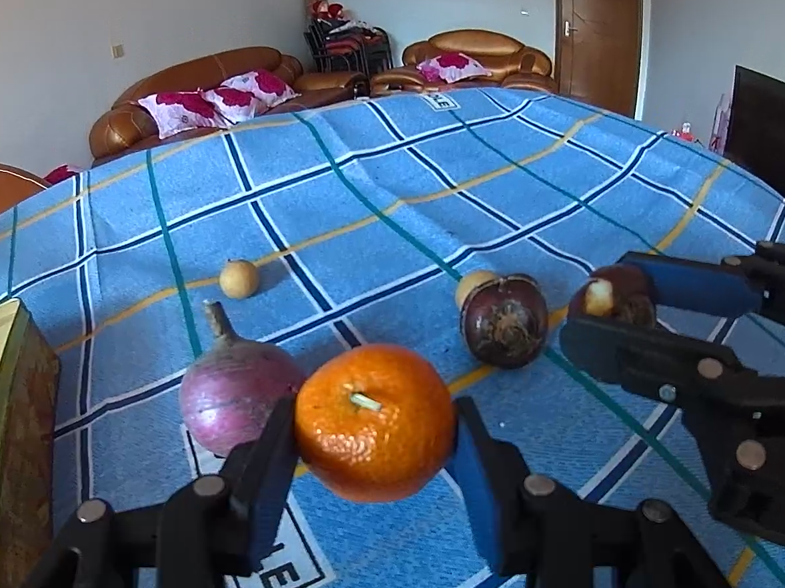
### With x set to the tangerine at column 375, row 423's center column, would img[:, x:] contain the purple stemmed fruit at column 234, row 396's center?
no

### Leave the leftmost of the two items and take the other. Which one gets taken, the purple stemmed fruit at column 234, row 396 or the tangerine at column 375, row 423?
the tangerine

### If two balls were rolled at equal speed straight from the camera, one to the purple stemmed fruit at column 234, row 396 and one to the tangerine at column 375, row 423, which object would be hit later, the tangerine at column 375, row 423 or the purple stemmed fruit at column 234, row 396?
the purple stemmed fruit

### Pulled directly away from the camera, would the tangerine at column 375, row 423 lead the way ahead of the purple stemmed fruit at column 234, row 396?
no

